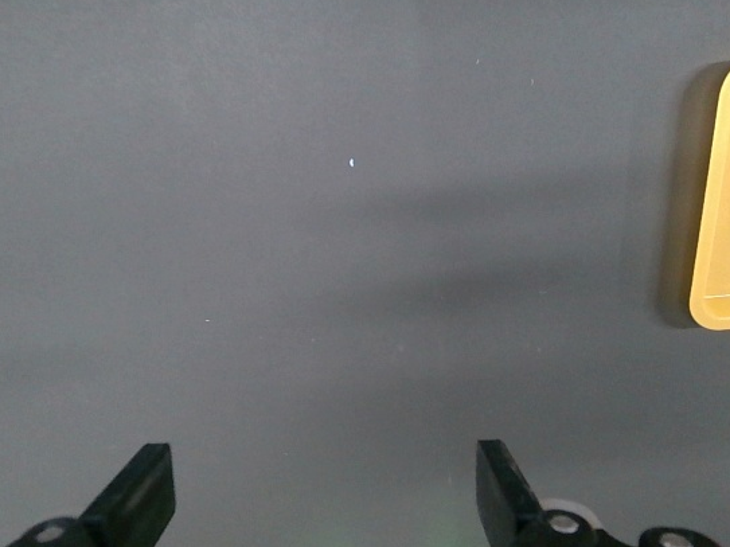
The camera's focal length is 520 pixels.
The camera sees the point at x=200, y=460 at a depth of 23 in.
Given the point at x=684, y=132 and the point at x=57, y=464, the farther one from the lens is the point at x=57, y=464.
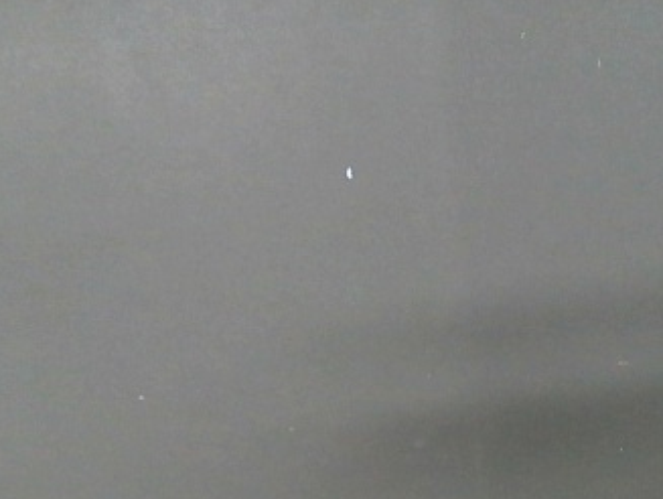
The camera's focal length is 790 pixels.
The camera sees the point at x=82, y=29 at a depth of 21 in.
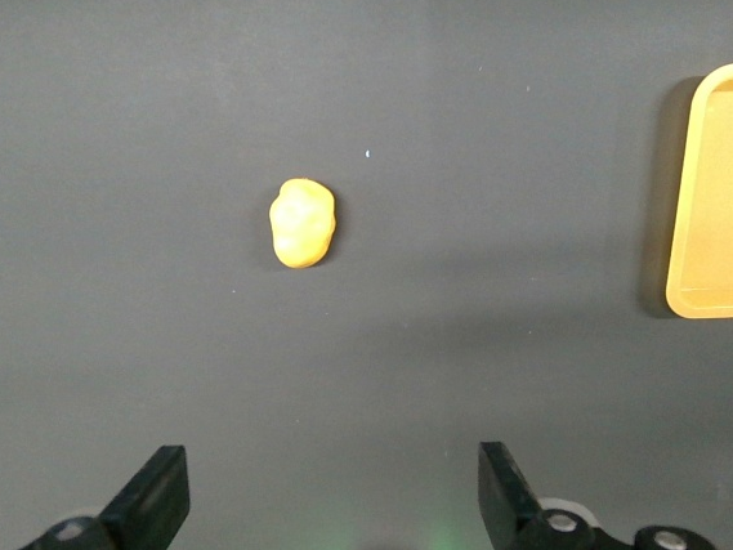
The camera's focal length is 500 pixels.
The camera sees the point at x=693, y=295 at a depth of 22 in.
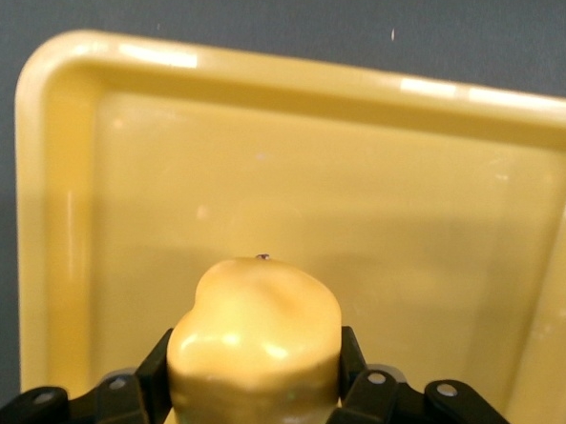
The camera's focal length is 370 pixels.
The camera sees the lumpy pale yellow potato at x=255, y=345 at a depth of 5 in.
